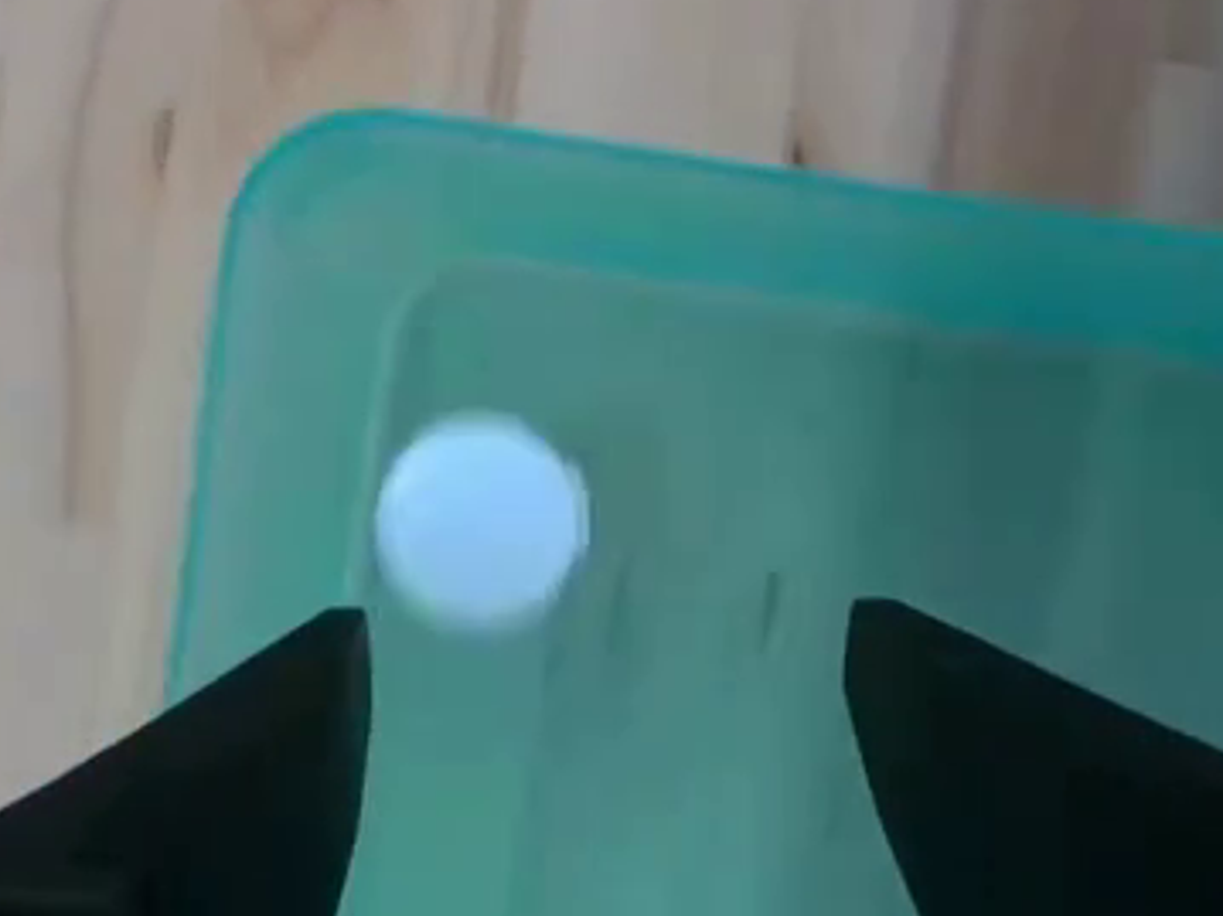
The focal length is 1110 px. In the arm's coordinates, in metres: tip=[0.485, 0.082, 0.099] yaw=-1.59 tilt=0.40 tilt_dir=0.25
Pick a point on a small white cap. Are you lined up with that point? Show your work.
Small white cap: at (478, 498)
Where the gripper would land: (616, 582)
Gap right in the picture ≈ -0.016 m
Gap up in the picture ≈ 0.015 m
Picture right, in the arm's axes = (cos(yaw), sin(yaw)) = (cos(-1.59), sin(-1.59)) = (-0.019, -1.000)
Picture up, in the arm's axes = (-sin(yaw), cos(yaw)) = (1.000, -0.019)
Move = gap right × picture right + gap up × picture up = -0.016 × (-0.019, -1.000) + 0.015 × (1.000, -0.019) = (0.015, 0.016) m
Target = tip + move = (0.485, 0.082) + (0.015, 0.016) = (0.500, 0.098) m
Distance to move = √(0.015² + 0.016²) = 0.022 m
Lined up (within 0.02 m)? 0.022 ≥ 0.02, so no
